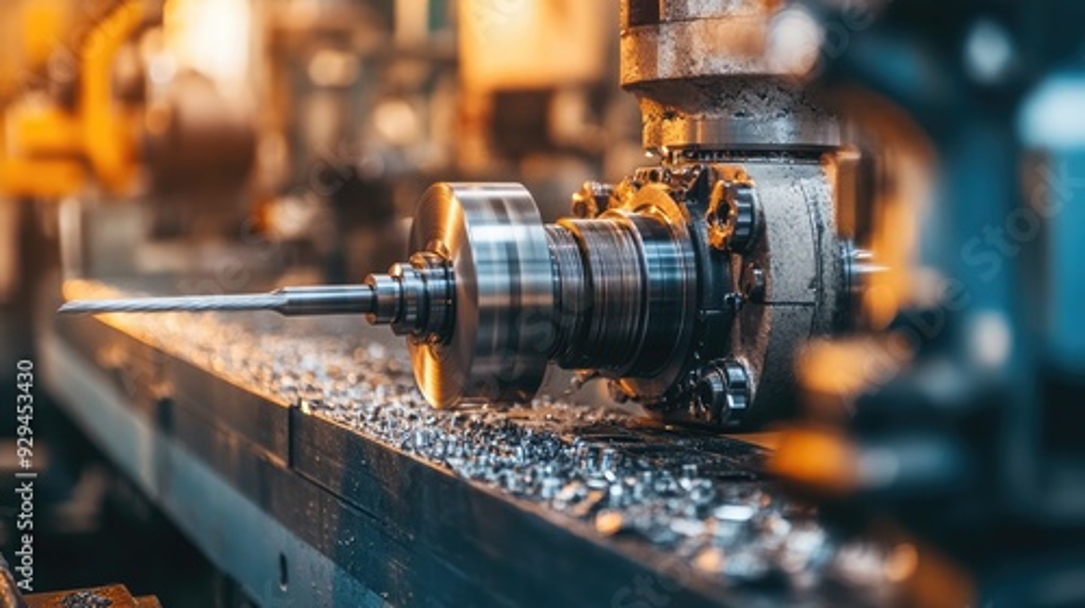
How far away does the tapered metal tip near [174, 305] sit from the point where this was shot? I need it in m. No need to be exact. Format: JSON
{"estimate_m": 0.95}
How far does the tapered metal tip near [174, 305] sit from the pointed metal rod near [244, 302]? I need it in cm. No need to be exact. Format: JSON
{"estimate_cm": 3}
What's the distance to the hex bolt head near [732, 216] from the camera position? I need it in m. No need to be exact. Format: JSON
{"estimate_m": 0.94}
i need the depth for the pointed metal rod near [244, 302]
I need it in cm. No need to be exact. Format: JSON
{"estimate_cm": 95}
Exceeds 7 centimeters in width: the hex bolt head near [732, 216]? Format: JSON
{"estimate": false}
